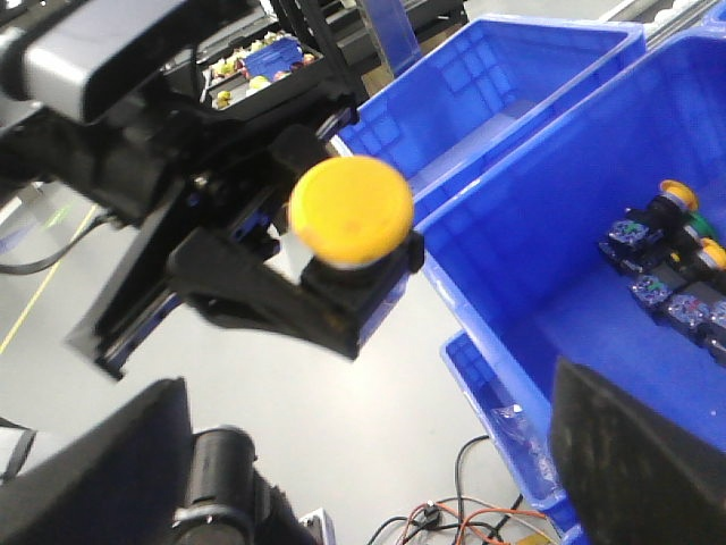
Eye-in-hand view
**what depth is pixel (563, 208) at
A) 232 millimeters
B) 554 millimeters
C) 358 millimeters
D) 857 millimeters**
B

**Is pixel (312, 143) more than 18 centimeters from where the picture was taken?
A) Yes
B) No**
A

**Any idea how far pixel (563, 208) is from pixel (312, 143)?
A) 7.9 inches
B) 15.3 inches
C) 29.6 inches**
B

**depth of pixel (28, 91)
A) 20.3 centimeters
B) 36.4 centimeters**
A

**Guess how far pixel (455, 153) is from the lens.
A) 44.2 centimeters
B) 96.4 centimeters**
B

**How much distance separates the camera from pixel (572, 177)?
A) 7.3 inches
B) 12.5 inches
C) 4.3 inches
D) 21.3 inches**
D

